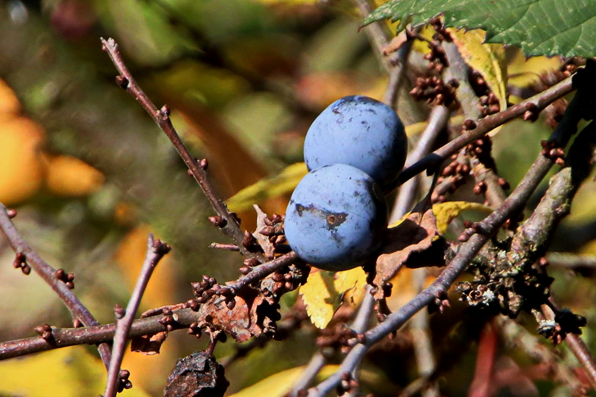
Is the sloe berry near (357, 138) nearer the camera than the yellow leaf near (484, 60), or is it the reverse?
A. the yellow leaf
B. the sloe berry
B. the sloe berry
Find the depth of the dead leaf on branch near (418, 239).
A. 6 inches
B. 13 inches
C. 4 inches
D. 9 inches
A. 6 inches
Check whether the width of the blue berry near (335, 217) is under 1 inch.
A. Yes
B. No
A. Yes
